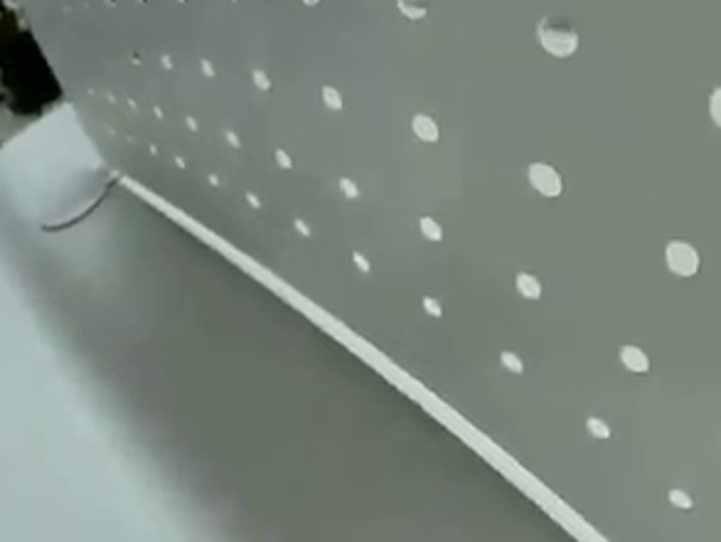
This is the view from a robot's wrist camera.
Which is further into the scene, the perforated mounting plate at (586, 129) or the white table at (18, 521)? The white table.
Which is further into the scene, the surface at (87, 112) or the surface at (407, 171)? The surface at (87, 112).
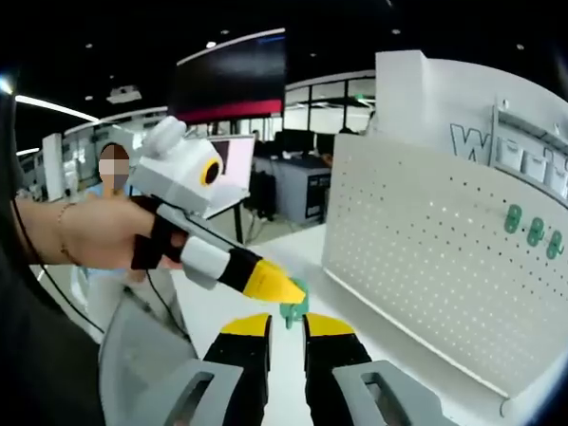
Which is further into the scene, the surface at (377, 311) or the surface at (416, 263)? The surface at (377, 311).
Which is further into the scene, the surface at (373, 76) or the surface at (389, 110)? The surface at (373, 76).
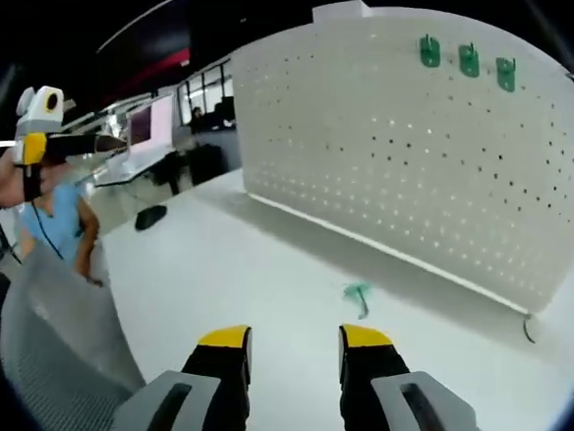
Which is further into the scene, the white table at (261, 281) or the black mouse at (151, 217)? The black mouse.
